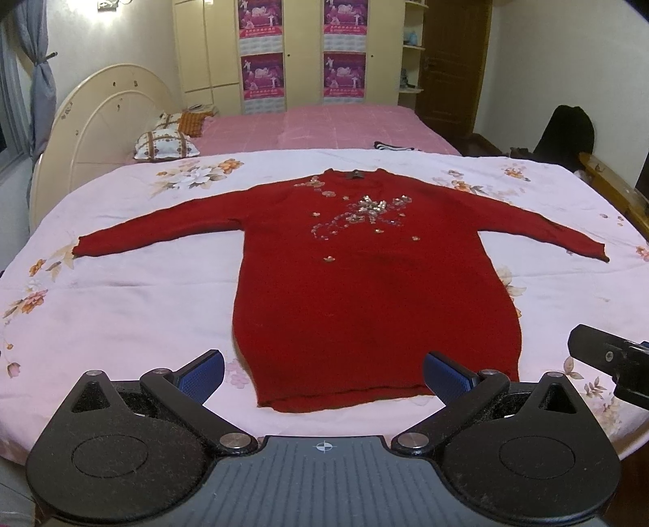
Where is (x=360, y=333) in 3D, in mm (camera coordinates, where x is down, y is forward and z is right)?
(68, 385, 45)

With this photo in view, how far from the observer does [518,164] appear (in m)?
0.801

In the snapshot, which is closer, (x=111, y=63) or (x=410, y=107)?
(x=111, y=63)

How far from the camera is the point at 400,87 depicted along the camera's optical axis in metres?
2.721

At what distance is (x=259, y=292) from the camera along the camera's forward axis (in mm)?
430

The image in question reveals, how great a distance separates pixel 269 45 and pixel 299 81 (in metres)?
0.481

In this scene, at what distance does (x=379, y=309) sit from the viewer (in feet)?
1.352

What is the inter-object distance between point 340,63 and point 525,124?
2018 mm

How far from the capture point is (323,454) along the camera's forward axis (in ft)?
0.189

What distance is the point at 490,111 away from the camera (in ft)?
9.691

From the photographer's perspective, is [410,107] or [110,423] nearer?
[110,423]

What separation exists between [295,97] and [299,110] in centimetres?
68.1

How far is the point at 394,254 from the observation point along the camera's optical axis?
0.492m

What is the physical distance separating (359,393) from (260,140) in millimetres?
1737

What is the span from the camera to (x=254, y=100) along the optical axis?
8.270 feet

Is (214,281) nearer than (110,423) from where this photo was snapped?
No

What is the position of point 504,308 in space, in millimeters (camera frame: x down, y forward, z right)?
(43, 407, 275)
